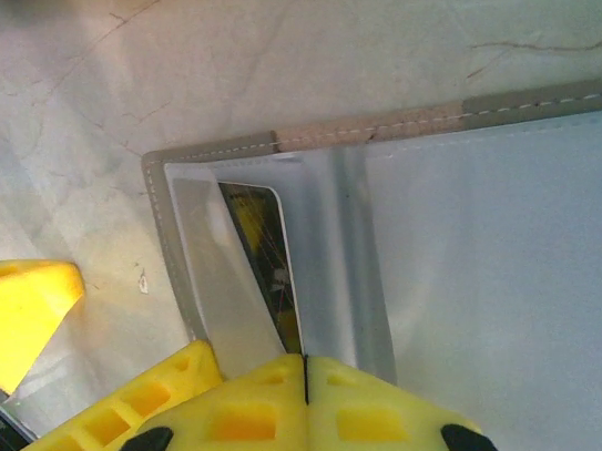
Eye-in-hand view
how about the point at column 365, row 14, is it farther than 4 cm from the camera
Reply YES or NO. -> YES.
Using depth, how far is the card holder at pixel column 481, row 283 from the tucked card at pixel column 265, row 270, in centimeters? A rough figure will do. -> 6
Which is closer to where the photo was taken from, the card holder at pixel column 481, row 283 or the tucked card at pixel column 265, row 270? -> card holder
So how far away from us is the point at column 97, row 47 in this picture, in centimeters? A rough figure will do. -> 14
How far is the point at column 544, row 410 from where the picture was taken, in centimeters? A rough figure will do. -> 9
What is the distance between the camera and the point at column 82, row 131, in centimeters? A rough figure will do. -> 16
